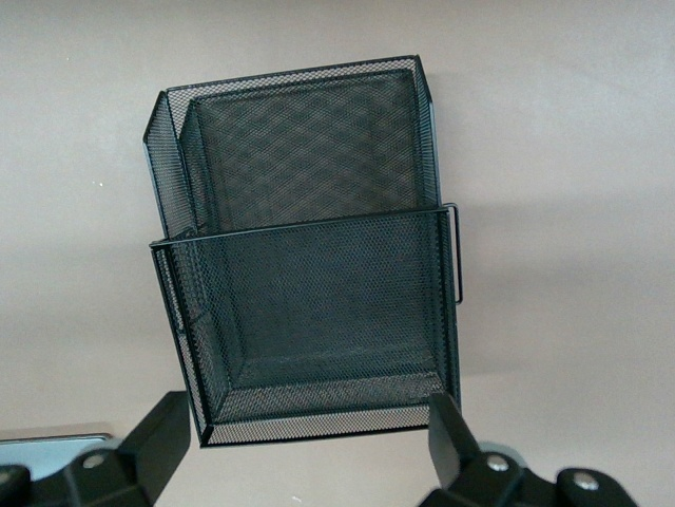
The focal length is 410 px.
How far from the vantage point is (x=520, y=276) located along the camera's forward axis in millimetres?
489

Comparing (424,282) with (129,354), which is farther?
(129,354)

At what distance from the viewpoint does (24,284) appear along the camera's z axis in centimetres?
50.8

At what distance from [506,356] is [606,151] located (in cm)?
26.6

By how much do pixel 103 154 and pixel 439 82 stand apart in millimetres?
388

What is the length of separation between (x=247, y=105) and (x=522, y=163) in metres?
0.315

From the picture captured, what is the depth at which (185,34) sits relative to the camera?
436 millimetres

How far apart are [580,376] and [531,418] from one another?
8.4 centimetres

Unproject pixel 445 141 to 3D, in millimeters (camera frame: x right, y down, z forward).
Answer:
(118, -127, 455)

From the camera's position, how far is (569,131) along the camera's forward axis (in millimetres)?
449

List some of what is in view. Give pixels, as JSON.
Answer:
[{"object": "two-tier mesh basket", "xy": [306, 297]}]

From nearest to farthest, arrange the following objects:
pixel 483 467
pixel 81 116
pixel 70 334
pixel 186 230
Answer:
pixel 483 467
pixel 186 230
pixel 81 116
pixel 70 334

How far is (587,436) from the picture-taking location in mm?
537

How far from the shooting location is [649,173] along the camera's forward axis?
45.7 cm

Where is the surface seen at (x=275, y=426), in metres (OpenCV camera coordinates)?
(-0.062, 0.164, 0.389)

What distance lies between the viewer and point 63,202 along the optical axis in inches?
18.98

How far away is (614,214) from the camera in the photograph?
468 mm

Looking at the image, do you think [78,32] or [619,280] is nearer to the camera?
[78,32]
